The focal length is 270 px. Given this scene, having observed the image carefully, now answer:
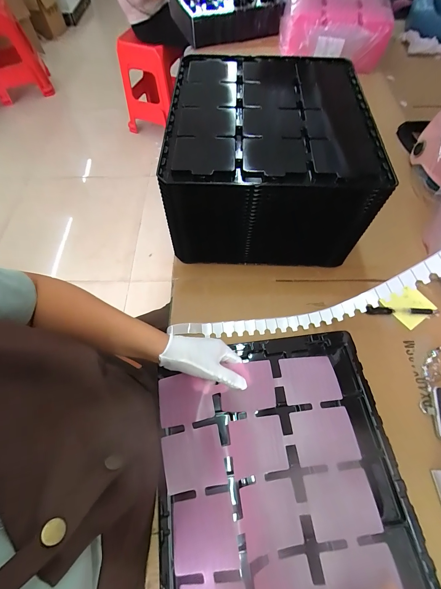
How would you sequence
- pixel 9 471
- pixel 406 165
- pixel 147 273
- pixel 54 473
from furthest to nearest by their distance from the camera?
1. pixel 147 273
2. pixel 406 165
3. pixel 54 473
4. pixel 9 471

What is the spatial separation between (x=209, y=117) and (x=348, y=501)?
2.100 feet

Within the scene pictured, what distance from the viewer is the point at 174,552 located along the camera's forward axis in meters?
0.34

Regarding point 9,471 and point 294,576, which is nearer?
point 9,471

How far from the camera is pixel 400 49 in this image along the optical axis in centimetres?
94.9

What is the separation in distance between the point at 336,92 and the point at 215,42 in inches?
26.00

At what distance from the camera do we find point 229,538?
1.096 feet

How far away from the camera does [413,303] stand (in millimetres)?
522

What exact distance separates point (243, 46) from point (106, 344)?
3.628 feet

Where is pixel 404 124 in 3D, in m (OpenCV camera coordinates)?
(0.501, -0.461, 0.741)

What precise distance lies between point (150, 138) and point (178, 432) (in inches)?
82.82

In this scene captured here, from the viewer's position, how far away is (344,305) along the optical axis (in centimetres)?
47.8

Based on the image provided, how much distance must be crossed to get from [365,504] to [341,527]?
1.77 inches

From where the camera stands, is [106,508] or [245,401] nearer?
[106,508]

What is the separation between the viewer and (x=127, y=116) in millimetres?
1991

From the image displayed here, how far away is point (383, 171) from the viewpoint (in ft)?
1.35

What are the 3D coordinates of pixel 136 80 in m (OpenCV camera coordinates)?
(-0.542, -1.388, 1.766)

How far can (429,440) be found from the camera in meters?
0.41

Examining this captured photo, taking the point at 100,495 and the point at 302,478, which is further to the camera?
the point at 302,478

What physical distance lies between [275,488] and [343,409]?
6.02 inches

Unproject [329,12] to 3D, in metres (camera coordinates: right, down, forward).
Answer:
(0.311, -0.800, 0.774)

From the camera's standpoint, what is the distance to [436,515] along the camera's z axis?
38.3 cm

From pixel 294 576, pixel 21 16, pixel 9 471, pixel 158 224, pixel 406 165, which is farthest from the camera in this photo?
pixel 21 16
